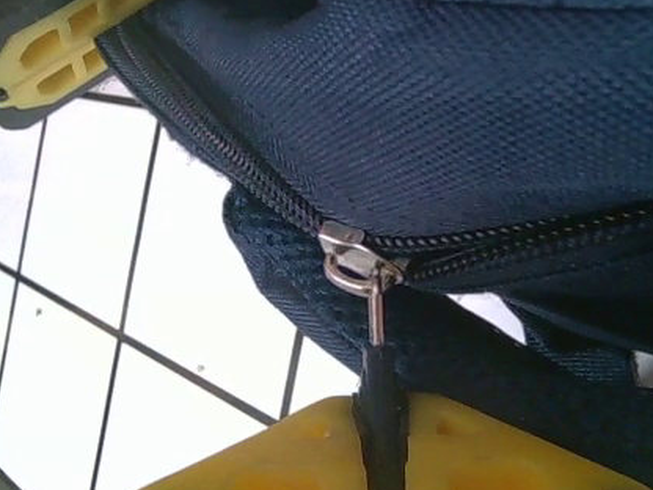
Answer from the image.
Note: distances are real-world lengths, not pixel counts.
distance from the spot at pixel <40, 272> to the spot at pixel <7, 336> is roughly 4.7 cm
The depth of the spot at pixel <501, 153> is 7.2 cm.
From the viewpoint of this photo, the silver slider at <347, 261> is 9.8 cm away.
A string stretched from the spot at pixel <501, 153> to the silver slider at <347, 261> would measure 3.4 cm.
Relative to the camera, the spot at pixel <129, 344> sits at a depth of 27.3 cm.
